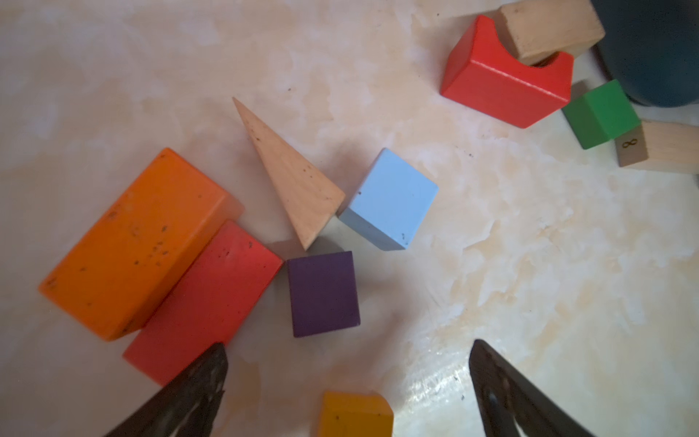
<question>How much distance separates the camera from the spot at pixel 199,404?</question>
<answer>~8 cm.</answer>
<question>How much distance separates the camera from the spot at pixel 332,120?</question>
<answer>~13 cm.</answer>
<question>How much distance separates the camera from the spot at pixel 521,149?</question>
<answer>~15 cm.</answer>
<question>How much distance separates the camera from the spot at pixel 566,66?</question>
<answer>~13 cm.</answer>
<question>How much distance separates the camera from the spot at pixel 631,59?</question>
<answer>~15 cm.</answer>
<question>How much distance separates the camera from the spot at pixel 56,341?</question>
<answer>~10 cm.</answer>
<question>Is the spot at pixel 308,377 less than 9 cm away from where the picture was taken? True or false?</question>
<answer>False.</answer>
<question>how far the spot at pixel 521,149 from the spot at pixel 631,59</question>
<answer>~9 cm.</answer>
